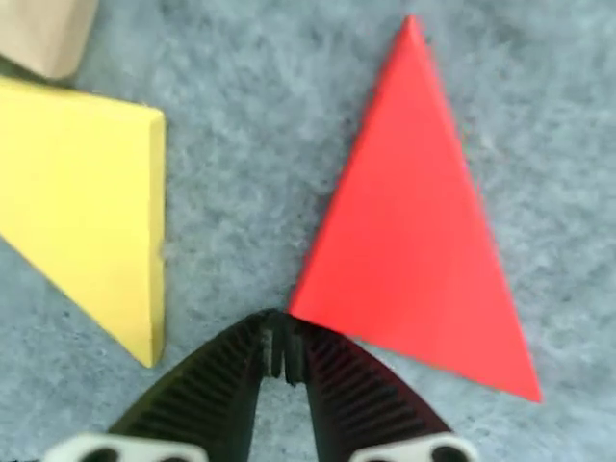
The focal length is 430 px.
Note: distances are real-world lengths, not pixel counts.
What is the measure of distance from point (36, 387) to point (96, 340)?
31 millimetres

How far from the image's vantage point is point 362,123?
0.283 feet

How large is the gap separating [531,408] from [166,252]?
0.348 feet

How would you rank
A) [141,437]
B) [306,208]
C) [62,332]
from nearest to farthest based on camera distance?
1. [141,437]
2. [306,208]
3. [62,332]

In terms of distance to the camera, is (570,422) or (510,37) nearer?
(510,37)

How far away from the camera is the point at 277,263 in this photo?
0.104 m

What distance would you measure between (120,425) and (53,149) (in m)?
0.054

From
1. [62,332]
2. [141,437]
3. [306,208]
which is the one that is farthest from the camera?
[62,332]

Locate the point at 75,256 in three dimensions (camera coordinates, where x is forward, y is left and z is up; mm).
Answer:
(97, 54, -6)

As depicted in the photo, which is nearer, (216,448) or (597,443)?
(216,448)

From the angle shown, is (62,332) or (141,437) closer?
(141,437)

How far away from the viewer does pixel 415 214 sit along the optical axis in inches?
3.65

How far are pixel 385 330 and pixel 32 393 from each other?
10.8cm

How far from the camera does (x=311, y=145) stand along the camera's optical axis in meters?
0.090

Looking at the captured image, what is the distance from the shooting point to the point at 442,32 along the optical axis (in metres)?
0.078

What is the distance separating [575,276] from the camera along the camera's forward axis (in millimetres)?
99

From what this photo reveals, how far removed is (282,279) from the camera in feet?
0.348

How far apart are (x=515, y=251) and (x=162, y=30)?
8.6 cm

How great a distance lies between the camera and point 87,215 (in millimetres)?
91

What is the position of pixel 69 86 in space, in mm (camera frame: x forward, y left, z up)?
(87, 50, 29)

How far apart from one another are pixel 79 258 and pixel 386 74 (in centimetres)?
7.6

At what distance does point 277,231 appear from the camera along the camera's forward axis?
0.327ft

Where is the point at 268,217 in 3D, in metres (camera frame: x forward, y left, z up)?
(0.098, 0.012, 0.003)
